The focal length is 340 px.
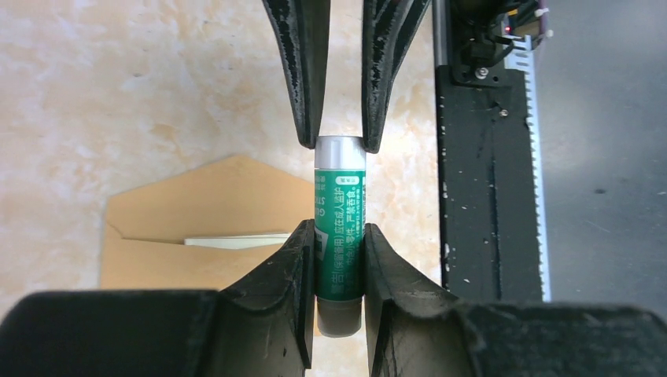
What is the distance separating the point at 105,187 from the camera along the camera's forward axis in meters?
0.292

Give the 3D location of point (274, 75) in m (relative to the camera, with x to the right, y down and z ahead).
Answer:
(-0.064, -0.113, 0.341)

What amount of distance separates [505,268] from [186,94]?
0.372 m

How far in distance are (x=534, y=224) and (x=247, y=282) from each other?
1.276 feet

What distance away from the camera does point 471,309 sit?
1.40 inches

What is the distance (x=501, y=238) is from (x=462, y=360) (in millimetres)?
375

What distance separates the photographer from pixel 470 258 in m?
0.364

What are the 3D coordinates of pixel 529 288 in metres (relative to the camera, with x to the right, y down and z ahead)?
(0.210, 0.110, 0.371)

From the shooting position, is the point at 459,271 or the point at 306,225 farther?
the point at 459,271

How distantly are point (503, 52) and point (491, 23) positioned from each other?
0.116ft

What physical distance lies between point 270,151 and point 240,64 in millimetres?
92

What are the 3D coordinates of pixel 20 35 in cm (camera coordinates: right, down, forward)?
(-27.6, -13.3, 29.2)

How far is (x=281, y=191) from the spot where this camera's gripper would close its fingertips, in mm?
185

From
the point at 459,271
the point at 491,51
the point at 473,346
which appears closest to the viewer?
the point at 473,346

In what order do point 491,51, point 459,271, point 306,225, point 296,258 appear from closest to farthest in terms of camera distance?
point 296,258, point 306,225, point 459,271, point 491,51

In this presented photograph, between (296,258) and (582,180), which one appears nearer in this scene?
(296,258)

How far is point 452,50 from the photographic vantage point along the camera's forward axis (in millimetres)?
386

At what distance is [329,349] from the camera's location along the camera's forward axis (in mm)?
318

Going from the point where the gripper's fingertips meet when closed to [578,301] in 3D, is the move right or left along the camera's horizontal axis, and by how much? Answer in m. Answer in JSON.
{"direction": "right", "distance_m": 0.023}

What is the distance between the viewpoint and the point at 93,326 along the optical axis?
0.103 ft

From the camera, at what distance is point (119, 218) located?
0.951 feet

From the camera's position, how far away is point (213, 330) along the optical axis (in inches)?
1.55

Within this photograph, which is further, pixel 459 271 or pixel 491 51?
pixel 491 51

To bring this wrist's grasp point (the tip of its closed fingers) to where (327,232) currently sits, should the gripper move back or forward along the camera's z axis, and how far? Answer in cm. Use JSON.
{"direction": "back", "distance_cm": 2.7}

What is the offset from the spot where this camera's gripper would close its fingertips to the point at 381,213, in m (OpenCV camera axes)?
(0.044, 0.006, 0.199)

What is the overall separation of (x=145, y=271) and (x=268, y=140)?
0.519ft

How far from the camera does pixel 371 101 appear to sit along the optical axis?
107 millimetres
